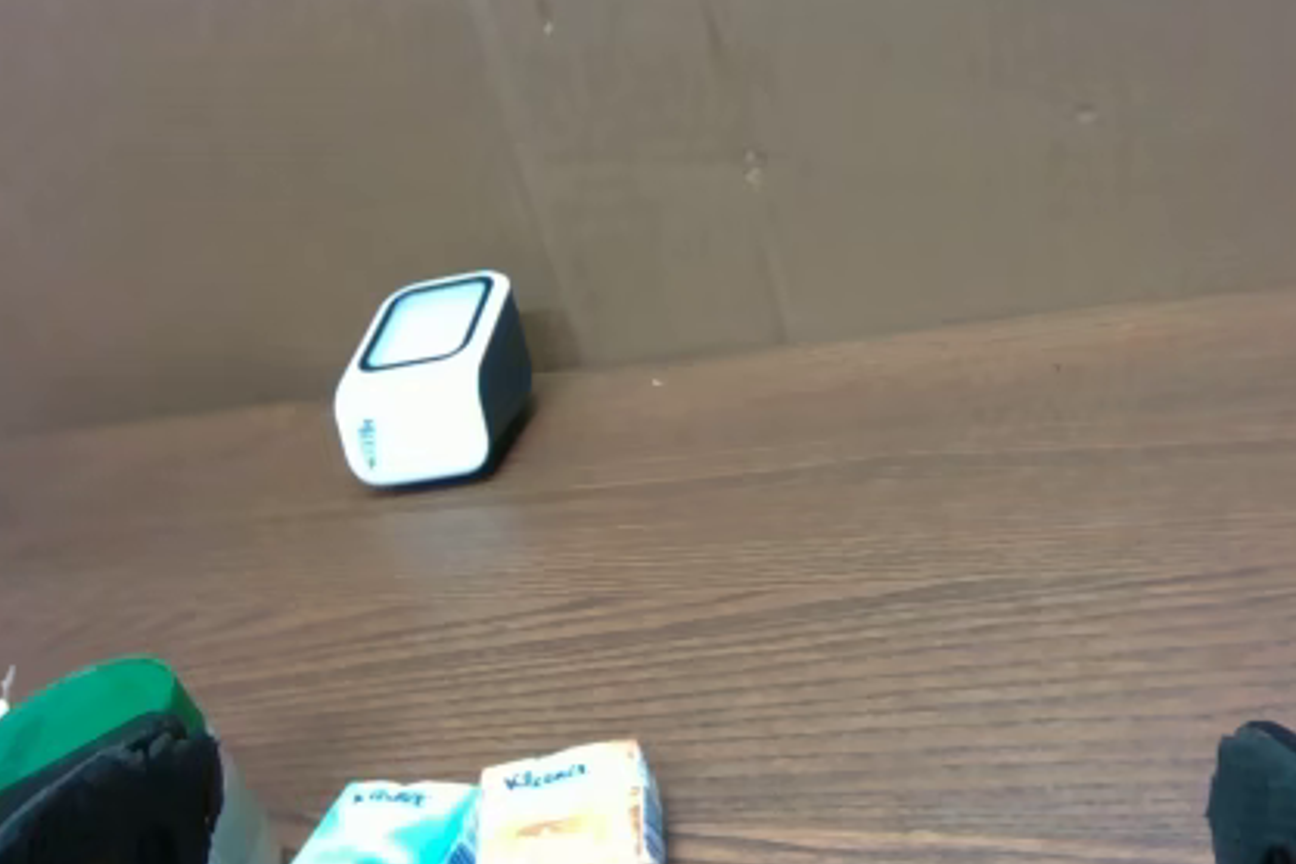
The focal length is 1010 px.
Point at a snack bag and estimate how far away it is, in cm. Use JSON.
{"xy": [573, 850], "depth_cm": 28.8}
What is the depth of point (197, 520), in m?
0.619
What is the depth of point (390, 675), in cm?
43.0
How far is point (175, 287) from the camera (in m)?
0.774
